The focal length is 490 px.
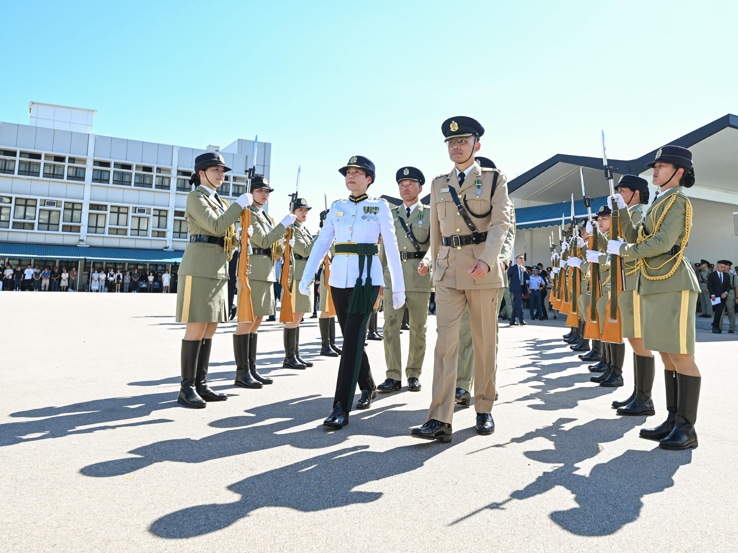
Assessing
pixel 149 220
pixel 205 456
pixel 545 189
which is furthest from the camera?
pixel 149 220

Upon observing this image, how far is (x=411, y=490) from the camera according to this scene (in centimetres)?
258

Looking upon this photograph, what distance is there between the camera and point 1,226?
40431mm

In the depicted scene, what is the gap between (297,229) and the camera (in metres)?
7.84

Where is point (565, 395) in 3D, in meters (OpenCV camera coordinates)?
(2.09, 1.26, 5.09)

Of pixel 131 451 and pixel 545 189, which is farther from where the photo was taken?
pixel 545 189

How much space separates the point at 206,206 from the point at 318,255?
114cm

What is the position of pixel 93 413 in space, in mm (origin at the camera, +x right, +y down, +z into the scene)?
(-2227, 1113, 4040)

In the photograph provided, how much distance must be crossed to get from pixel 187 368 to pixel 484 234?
2.86 meters

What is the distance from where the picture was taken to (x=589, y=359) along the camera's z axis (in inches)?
294

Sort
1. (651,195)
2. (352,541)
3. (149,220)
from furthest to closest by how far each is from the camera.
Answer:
(149,220), (651,195), (352,541)

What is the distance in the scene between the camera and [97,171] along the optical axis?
43.4 m

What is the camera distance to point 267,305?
19.0ft

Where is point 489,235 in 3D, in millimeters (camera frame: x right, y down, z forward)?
(896, -308, 3600)

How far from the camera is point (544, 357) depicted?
7.85 meters

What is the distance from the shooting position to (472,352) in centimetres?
493

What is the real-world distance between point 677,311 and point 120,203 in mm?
47322

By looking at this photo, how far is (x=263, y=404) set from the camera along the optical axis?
4500 mm

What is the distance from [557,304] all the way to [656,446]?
853cm

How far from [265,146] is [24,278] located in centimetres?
2265

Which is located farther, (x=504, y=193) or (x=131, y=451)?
(x=504, y=193)

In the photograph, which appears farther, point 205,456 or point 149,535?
point 205,456

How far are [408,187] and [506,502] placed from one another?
155 inches
